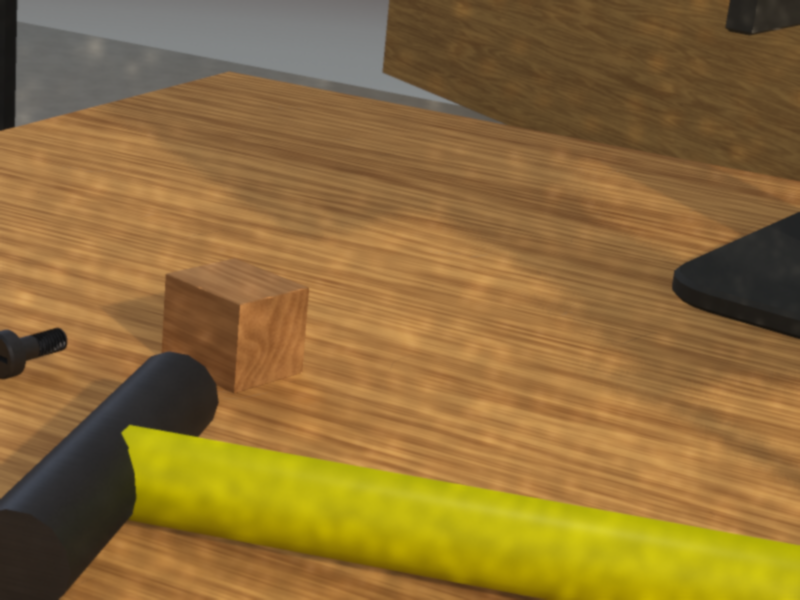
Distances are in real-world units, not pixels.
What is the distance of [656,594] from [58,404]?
20.1cm

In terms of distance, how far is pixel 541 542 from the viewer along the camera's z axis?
0.39 meters

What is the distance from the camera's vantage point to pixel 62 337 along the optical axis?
0.52m

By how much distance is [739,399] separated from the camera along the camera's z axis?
55.1cm

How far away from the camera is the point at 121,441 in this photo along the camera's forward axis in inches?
16.22

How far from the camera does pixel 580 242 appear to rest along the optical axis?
2.342 ft

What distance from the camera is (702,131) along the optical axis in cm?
439.3

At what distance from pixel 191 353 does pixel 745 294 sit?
233 mm

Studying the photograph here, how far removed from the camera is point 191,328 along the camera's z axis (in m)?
0.52

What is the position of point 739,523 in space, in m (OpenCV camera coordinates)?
(0.097, 0.064, 0.458)

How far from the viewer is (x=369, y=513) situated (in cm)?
39.8

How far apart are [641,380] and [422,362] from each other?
77 millimetres

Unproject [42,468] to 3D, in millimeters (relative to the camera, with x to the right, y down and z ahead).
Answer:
(-87, 41, 391)

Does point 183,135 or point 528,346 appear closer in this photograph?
point 528,346

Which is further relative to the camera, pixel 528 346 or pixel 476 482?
pixel 528 346

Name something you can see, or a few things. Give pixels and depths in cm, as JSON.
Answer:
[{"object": "bolt", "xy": [27, 349], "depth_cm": 50.7}]

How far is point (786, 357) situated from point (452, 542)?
0.24 meters

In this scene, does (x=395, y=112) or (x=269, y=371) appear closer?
(x=269, y=371)
